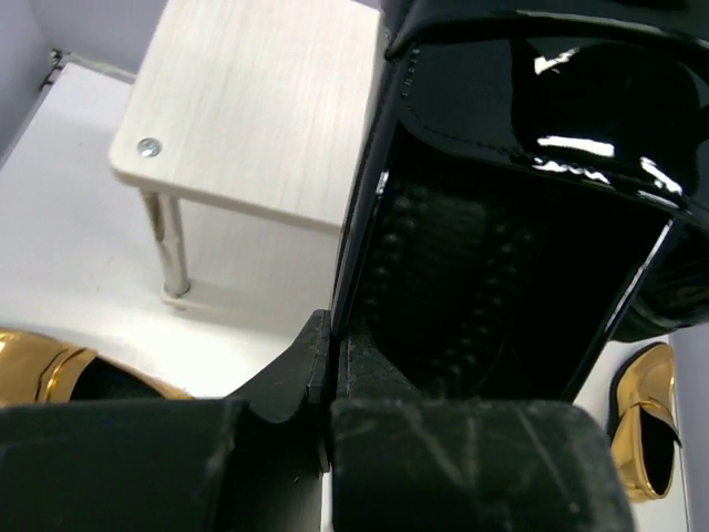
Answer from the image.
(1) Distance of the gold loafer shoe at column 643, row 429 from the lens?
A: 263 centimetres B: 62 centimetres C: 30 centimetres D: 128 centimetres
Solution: B: 62 centimetres
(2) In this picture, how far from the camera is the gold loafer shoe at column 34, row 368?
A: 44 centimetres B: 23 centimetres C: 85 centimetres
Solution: A: 44 centimetres
